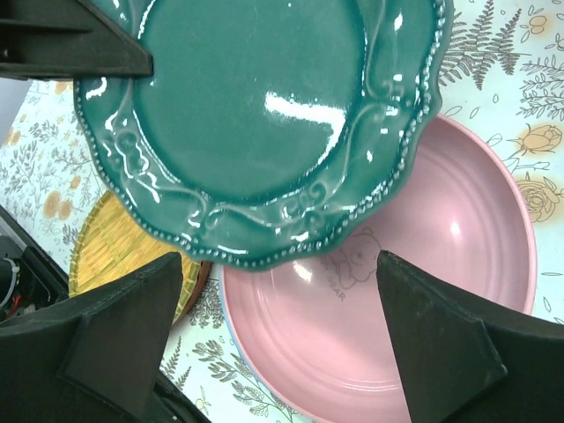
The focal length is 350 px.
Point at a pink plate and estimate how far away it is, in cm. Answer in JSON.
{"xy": [306, 321], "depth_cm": 23.9}
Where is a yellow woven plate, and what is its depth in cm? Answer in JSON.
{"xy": [115, 247], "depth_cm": 36.1}
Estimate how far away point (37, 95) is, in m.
0.60
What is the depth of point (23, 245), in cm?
49.2
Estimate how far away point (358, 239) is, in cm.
23.5
